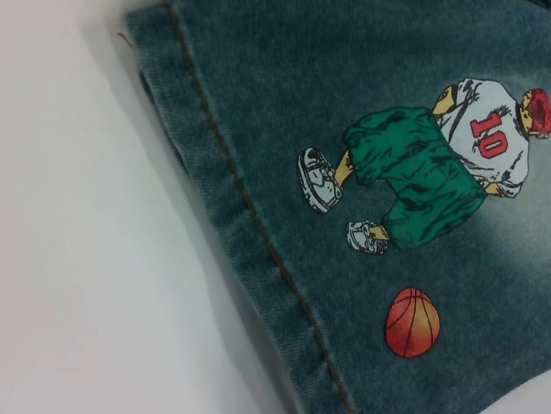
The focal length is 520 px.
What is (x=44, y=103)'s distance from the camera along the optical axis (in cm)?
16.1

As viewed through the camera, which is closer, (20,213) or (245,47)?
(20,213)

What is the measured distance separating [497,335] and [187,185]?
0.153 m

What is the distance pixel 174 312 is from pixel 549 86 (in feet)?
0.749

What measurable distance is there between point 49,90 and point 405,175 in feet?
0.456

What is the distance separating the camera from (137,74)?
0.176 meters

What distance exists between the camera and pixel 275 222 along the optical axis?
0.188 m

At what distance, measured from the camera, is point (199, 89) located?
0.182m

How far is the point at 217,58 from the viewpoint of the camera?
18.7 centimetres

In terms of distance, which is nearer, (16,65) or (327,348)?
(16,65)

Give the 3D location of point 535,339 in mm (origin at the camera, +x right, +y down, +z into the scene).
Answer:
(122, 60, 244)

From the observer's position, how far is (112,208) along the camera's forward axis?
166 mm

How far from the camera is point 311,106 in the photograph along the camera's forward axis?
205mm

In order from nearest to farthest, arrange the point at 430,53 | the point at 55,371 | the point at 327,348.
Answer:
the point at 55,371
the point at 327,348
the point at 430,53

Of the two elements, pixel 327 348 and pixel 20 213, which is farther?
pixel 327 348

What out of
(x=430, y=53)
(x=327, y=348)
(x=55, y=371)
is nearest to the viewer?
(x=55, y=371)

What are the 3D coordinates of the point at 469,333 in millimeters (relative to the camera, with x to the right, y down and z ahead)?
(85, 53, 226)

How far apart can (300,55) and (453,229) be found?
0.099m

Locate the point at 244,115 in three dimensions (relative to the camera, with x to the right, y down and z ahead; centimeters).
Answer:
(-0.9, -3.4, 18.9)

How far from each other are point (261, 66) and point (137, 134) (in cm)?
5.4

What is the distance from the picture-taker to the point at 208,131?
182 mm

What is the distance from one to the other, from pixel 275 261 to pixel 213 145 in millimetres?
46

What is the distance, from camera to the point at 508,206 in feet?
0.816
